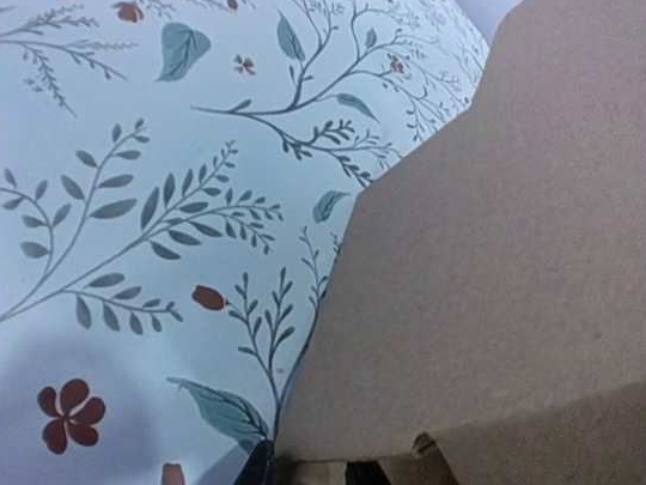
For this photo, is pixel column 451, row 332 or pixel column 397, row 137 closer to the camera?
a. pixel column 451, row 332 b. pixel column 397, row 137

a

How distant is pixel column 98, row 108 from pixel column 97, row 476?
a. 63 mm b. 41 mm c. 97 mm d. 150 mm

c

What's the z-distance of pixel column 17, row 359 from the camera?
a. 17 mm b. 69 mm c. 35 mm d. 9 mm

b

